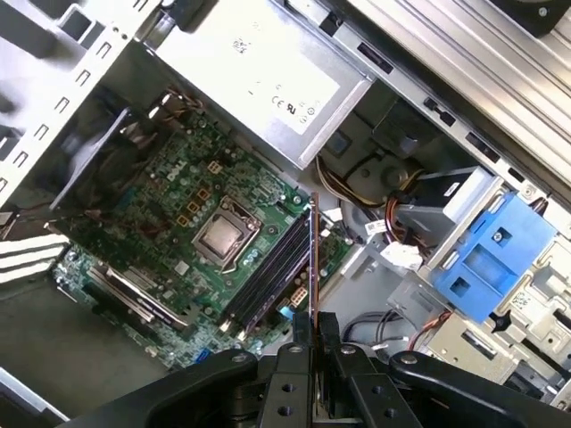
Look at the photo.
Prompt: What is the depth value of the spot at pixel 442,149 (cm)? Just the number.
Response: 27.5

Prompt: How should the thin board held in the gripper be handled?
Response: Hold it gently by its edges and avoid bending it or touching its contacts.

Prompt: What's the distance from my viewpoint to the motherboard seen at 177,195 (cm)? Just the number.
Response: 38.4

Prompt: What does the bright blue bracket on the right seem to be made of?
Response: Hard plastic

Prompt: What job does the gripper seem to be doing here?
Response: It seems to be inserting or removing a thin circuit board, likely a memory stick, inside an open desktop computer.

